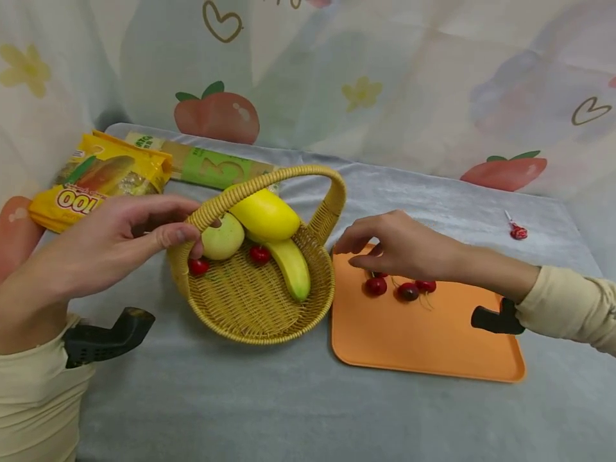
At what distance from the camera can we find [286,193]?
57.0cm

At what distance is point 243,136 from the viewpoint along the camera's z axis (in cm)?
60.7

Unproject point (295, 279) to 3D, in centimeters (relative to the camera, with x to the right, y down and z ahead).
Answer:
(-1.9, 7.7, 44.1)

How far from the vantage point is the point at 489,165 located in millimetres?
676

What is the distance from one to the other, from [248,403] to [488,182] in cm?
67.9

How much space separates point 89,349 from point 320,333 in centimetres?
29.3

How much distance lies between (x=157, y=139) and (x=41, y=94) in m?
0.167

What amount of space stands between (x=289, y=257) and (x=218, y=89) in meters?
0.340

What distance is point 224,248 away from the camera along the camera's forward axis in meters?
0.409

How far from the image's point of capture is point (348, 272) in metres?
0.520

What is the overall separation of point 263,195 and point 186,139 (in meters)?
0.281

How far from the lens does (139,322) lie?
24.7 cm

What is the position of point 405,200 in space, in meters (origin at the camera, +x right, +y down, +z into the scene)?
(0.194, -0.068, 0.638)

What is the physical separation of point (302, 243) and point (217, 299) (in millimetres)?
154

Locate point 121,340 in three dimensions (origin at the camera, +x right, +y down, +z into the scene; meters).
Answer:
(-0.150, 0.098, 0.239)

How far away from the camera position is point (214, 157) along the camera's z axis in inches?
21.39

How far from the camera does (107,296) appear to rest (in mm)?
387

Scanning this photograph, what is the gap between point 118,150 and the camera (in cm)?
43.3
